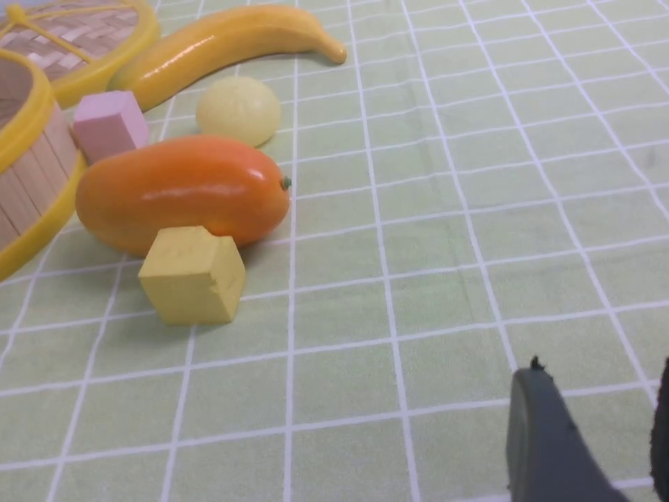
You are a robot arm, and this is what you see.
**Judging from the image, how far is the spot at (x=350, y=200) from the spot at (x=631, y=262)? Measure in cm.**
14.5cm.

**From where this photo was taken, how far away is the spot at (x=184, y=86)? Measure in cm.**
47.3cm.

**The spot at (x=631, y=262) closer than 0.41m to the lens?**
Yes.

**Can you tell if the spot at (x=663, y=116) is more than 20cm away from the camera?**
Yes.

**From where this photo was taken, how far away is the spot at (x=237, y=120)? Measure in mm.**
389mm.

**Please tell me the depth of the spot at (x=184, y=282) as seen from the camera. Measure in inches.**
10.9in.

